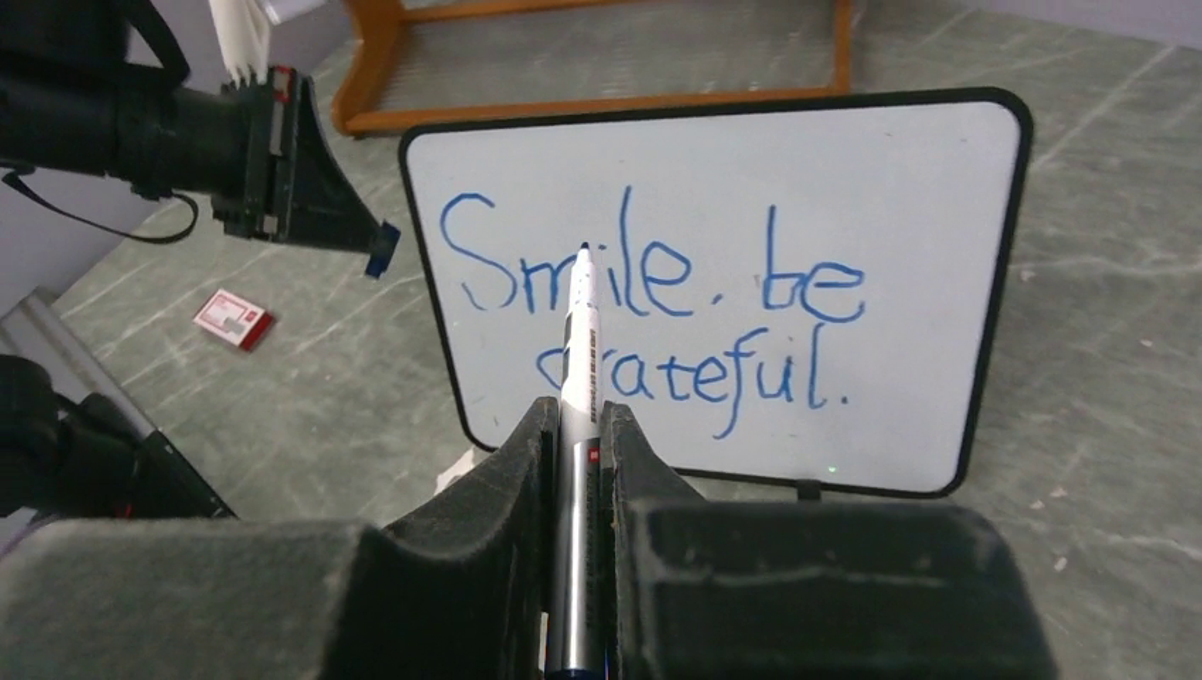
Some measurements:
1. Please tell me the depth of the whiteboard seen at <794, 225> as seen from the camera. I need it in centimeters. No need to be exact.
roughly 29 cm
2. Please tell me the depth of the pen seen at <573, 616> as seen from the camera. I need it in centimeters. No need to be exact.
roughly 10 cm
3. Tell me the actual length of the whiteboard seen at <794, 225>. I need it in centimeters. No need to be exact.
roughly 30 cm
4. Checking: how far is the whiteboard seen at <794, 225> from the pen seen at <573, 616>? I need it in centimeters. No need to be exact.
roughly 23 cm
